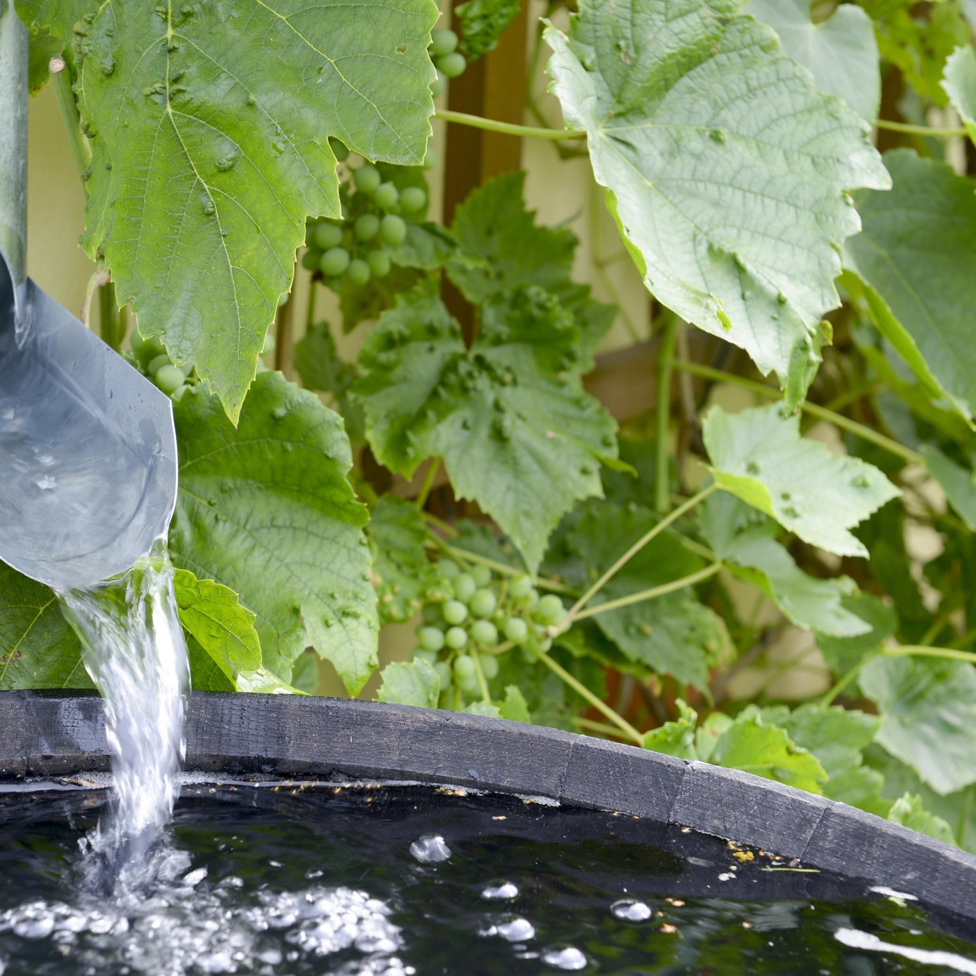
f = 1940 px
Does the unripe green grape cluster seen at 482,623 have a width larger than 0.1 metres? (Y/N)

N

The green grape leaf seen at 278,522 length? Report lengths in meters.

0.138

Let me know the length of the flowing water stream. Report lengths in meters.

0.121

